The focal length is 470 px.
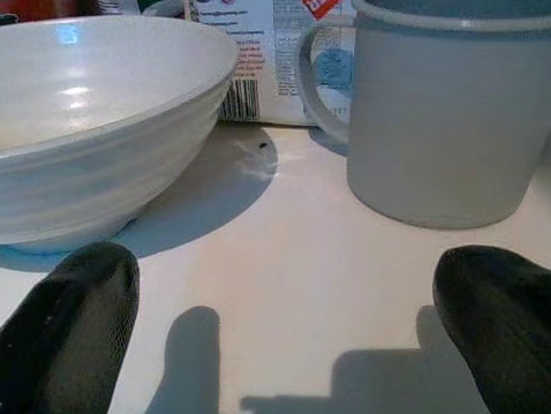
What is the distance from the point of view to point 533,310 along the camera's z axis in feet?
0.241

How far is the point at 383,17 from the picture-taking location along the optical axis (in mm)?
155

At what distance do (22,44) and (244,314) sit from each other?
0.182 meters

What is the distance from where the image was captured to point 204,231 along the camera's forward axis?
19.1 centimetres

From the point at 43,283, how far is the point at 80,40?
0.201 meters

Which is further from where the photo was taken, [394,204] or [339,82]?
[339,82]

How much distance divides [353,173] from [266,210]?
0.137ft

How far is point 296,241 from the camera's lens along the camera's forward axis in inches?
7.25

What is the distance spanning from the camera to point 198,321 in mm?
149

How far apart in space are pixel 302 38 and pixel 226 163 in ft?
0.228

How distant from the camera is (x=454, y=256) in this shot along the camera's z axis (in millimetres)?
98

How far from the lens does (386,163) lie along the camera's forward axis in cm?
18.5

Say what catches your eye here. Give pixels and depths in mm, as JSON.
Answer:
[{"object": "grey mug", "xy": [462, 93], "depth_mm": 157}, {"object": "bowl", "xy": [46, 127], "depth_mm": 238}]

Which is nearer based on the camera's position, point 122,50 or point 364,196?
point 364,196

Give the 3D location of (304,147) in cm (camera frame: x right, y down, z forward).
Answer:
(1.5, -3.2, 25.2)

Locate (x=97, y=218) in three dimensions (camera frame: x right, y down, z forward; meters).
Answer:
(-0.060, 0.004, 0.156)

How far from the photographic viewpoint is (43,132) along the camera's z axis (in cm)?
23.6

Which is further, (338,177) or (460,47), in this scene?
(338,177)
